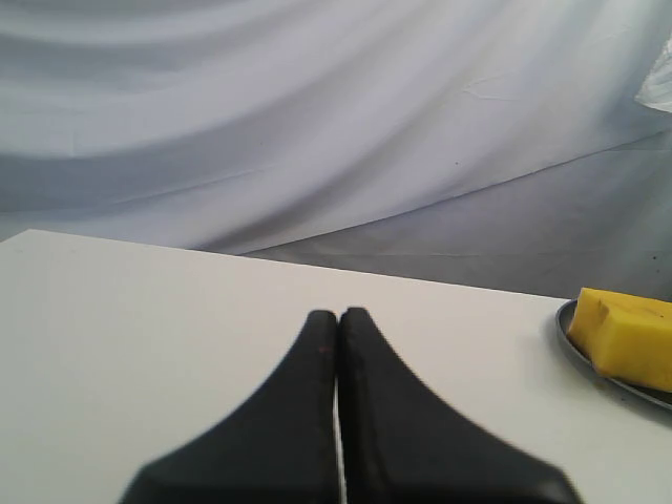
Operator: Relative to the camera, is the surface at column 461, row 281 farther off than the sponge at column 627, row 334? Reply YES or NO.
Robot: YES.
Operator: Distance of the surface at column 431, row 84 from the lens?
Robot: 111.9 cm.
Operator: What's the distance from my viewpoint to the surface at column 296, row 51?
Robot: 104.6 cm.
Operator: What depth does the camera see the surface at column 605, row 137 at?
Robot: 119.7 cm.
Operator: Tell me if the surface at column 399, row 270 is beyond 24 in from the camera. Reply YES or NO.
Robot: YES.
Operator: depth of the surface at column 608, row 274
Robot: 130.4 cm.
